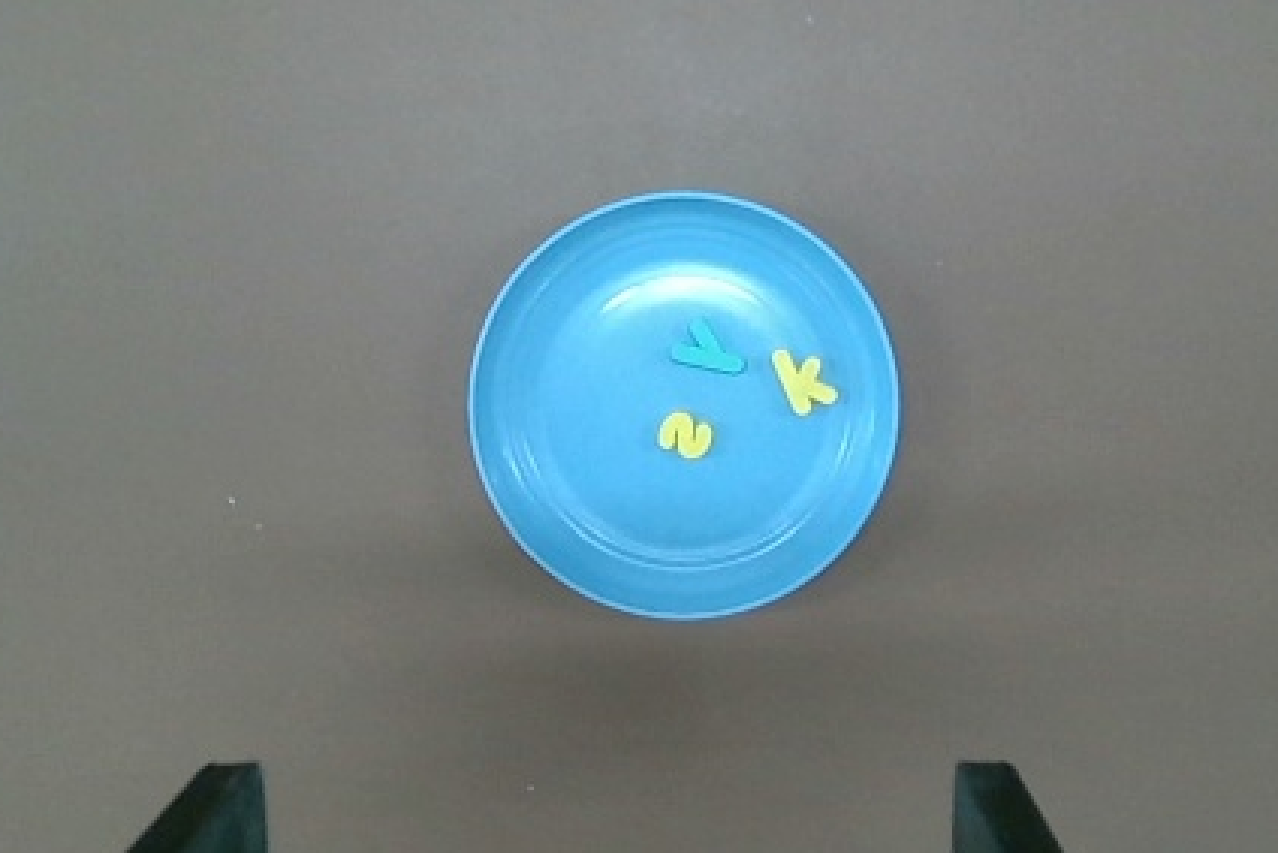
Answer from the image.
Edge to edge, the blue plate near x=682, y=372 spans 7.7 inches.
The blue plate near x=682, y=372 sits 21.7 inches from the camera.
